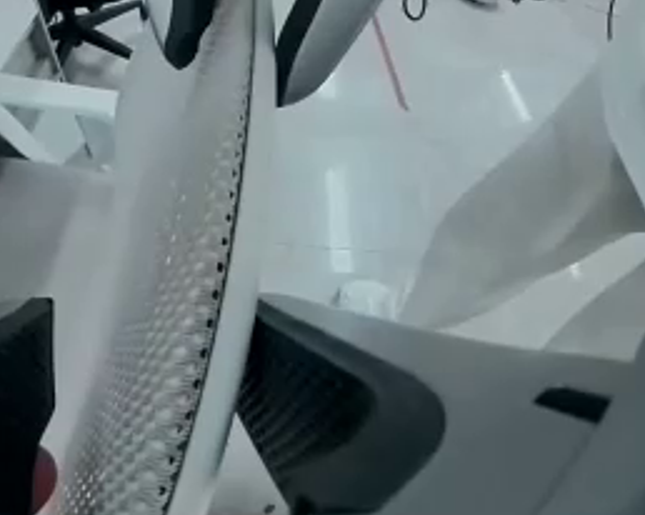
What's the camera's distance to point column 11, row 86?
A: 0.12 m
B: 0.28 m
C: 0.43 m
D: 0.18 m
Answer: C: 0.43 m
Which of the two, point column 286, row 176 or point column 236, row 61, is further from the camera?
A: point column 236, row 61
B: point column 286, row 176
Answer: B: point column 286, row 176
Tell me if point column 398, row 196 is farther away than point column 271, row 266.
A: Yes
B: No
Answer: A: Yes
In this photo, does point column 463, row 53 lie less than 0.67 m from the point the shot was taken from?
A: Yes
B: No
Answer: B: No
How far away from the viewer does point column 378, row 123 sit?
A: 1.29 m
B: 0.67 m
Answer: A: 1.29 m
